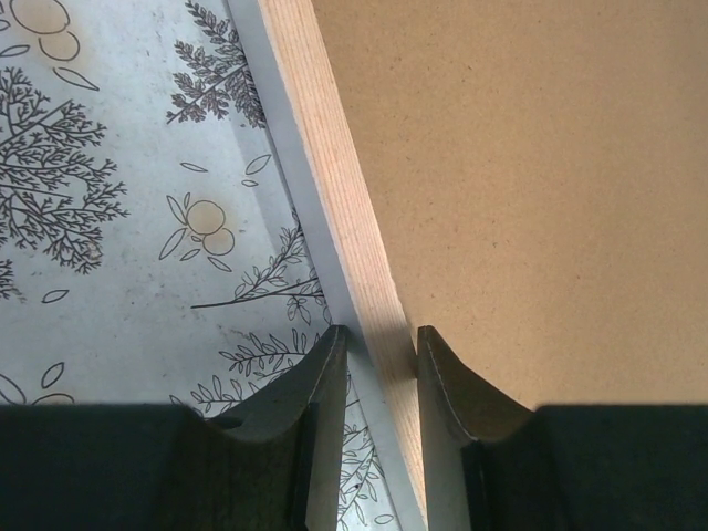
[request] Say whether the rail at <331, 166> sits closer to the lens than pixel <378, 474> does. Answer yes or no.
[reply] yes
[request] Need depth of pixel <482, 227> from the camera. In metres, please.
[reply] 0.171 metres
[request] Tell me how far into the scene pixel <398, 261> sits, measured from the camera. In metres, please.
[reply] 0.156 metres
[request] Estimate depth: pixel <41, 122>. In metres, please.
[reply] 0.120 metres
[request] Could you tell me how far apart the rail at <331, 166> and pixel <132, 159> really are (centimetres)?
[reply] 5.2 centimetres
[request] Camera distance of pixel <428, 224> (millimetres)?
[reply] 161 millimetres
